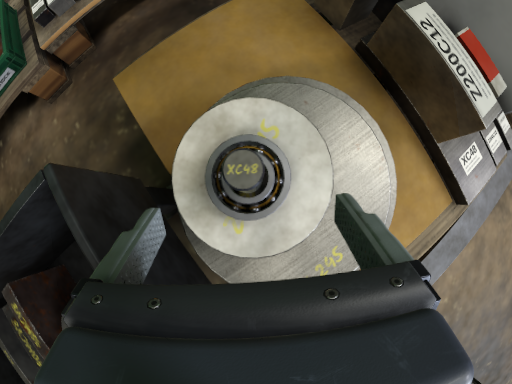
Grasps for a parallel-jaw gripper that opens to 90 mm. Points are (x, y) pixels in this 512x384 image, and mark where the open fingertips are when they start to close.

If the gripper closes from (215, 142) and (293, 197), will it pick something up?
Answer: Yes

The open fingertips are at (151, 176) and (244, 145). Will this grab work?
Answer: No

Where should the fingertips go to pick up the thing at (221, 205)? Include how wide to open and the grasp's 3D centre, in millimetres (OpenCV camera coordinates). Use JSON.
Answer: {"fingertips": [[198, 190], [298, 166]], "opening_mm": 90, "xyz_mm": [-7, -12, 228]}

